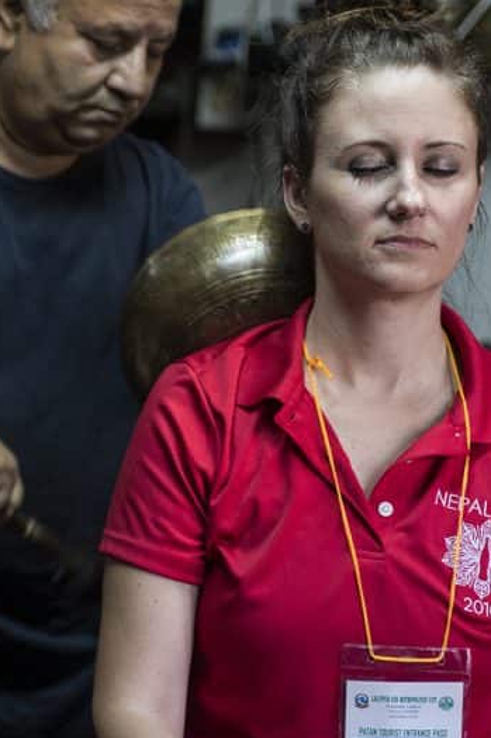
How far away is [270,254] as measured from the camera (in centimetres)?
169

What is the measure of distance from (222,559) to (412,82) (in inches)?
16.7

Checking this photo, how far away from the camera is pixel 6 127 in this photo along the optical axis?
2.00 m

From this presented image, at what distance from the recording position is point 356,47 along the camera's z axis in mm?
1469

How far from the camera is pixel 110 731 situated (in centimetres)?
141

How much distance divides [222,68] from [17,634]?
1925mm

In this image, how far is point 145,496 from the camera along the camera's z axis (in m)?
1.44

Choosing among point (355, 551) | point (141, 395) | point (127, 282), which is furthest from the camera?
point (127, 282)

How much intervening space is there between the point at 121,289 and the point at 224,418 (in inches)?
25.5

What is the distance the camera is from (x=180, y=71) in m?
3.83

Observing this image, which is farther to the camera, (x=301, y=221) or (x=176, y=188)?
(x=176, y=188)

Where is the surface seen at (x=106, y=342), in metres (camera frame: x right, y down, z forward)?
(-0.17, -0.03, 2.08)

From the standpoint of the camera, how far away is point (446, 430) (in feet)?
4.78

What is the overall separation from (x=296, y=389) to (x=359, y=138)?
0.21 metres

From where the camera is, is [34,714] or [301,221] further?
[34,714]

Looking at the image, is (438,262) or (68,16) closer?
(438,262)

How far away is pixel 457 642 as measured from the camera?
1411 mm

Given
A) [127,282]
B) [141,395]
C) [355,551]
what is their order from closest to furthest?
[355,551], [141,395], [127,282]

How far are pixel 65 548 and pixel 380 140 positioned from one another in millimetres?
716

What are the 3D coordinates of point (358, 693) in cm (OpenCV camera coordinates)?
(9, 26, 138)

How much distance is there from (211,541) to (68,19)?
723 mm

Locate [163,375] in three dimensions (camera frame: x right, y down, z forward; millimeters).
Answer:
(-71, 6, 1515)

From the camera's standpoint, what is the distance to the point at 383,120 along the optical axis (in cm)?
144
